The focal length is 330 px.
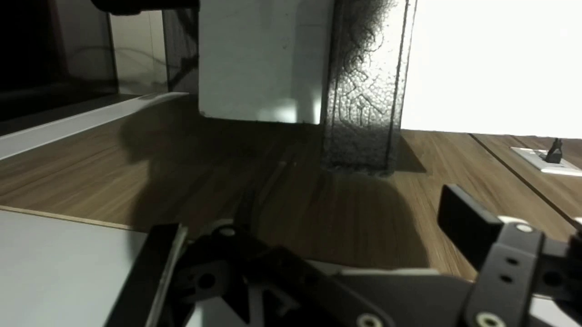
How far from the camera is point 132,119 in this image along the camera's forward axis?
0.878m

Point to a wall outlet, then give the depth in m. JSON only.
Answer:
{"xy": [548, 161], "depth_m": 0.671}

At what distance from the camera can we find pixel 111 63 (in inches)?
51.20

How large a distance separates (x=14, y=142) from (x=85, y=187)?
315 mm

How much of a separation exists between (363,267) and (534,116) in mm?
215

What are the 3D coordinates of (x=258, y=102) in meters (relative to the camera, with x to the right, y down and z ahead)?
(-0.024, -0.046, 0.248)

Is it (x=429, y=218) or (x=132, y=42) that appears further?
(x=132, y=42)

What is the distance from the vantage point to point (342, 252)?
0.378 metres

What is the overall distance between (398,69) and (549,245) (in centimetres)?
13.4

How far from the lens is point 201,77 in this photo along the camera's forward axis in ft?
0.845

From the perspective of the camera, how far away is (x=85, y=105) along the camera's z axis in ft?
3.401

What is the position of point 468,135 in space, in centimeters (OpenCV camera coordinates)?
(45.2, -7.4, 84.7)

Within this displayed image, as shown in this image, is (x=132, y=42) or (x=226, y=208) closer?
(x=226, y=208)

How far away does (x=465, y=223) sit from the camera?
136 mm

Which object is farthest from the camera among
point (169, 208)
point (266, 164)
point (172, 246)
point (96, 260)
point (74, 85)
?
point (74, 85)

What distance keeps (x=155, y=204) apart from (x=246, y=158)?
216 millimetres

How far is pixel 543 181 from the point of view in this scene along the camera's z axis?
1.934ft

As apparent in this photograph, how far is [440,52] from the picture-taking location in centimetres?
22.2
